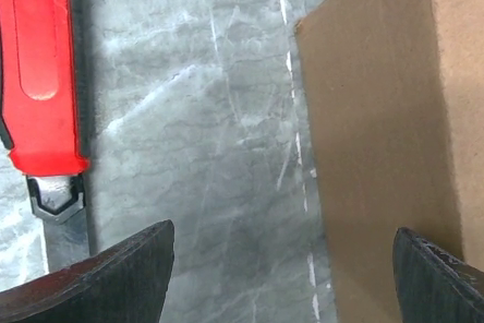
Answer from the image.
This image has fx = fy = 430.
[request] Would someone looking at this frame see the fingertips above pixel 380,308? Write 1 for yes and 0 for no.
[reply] 1
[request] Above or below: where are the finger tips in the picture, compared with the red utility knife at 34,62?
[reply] below
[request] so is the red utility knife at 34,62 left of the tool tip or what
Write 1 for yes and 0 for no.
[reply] 1
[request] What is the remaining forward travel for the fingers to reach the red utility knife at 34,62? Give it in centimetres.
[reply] 5.2
